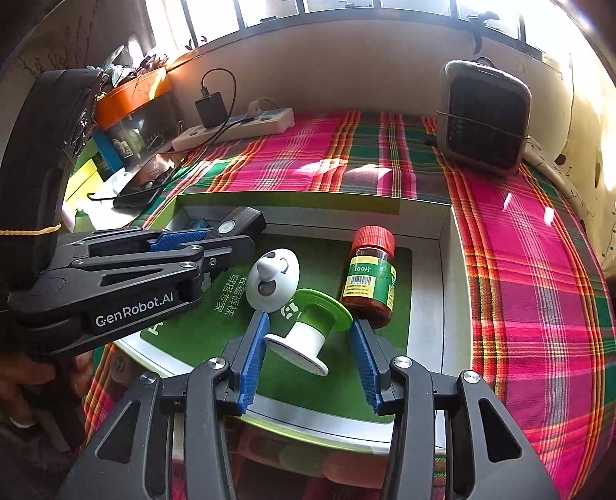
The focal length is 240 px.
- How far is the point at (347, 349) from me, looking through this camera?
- About 127 mm
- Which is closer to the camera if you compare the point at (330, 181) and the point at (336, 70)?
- The point at (330, 181)
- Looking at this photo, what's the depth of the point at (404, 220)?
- About 158 mm
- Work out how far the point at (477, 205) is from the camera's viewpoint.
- About 185 mm
